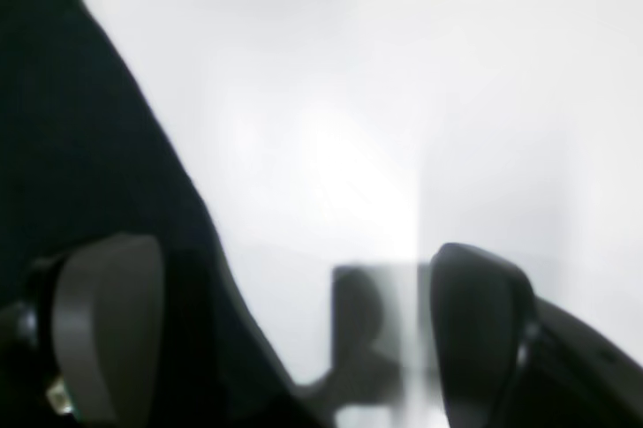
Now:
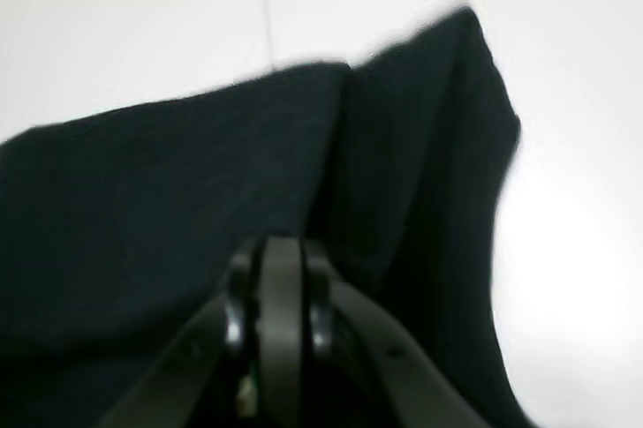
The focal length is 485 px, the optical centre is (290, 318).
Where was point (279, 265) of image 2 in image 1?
on the gripper
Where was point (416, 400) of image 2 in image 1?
on the gripper
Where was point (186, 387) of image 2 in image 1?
on the gripper
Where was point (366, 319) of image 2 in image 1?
on the gripper
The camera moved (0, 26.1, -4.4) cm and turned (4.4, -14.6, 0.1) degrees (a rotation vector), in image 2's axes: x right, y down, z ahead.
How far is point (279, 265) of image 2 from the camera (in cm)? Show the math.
Match in image 1: it moves with the camera, so can't triangulate
Depth: about 10.1 cm
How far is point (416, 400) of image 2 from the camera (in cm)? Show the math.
Match in image 1: it moves with the camera, so can't triangulate
Depth: about 7.3 cm
